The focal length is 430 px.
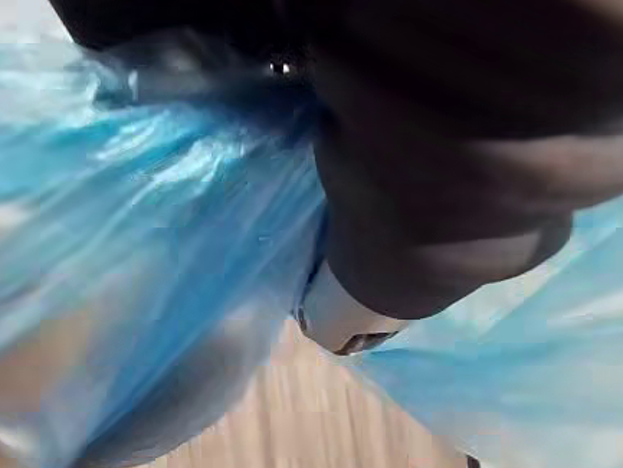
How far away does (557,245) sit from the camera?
7.7cm

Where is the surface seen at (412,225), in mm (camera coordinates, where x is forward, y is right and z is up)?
(72, 17, 1)

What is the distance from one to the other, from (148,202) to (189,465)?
80.2cm

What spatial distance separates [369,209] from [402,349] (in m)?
0.095

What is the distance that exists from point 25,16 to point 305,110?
0.075m

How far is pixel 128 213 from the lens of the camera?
0.098 metres

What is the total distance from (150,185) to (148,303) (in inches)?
1.07

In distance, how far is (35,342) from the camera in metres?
0.102

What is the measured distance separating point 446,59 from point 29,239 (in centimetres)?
9.3

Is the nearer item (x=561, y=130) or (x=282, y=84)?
(x=561, y=130)

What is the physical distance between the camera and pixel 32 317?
10.1cm

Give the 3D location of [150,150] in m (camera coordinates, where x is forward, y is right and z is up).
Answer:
(0.096, -0.035, 0.018)

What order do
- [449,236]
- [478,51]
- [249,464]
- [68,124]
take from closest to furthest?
[478,51] → [449,236] → [68,124] → [249,464]

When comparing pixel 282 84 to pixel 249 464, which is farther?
pixel 249 464

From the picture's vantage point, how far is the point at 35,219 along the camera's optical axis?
9.8 centimetres

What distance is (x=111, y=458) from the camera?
12.7cm

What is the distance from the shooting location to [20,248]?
9.8cm

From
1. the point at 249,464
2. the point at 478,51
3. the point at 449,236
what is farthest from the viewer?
the point at 249,464

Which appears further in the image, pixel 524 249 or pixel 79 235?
pixel 79 235

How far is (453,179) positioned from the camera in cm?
6.1

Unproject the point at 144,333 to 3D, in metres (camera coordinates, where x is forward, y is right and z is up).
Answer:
(0.104, -0.040, -0.024)

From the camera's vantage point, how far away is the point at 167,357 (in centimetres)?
11.0

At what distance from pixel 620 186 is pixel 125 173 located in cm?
9.2
